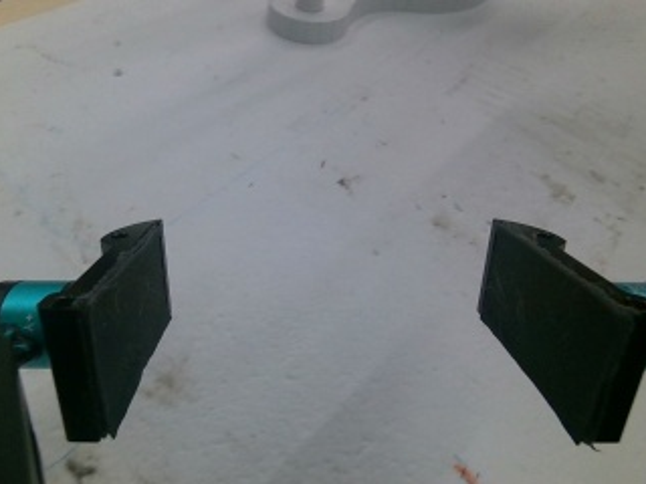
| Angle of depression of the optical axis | 51 degrees |
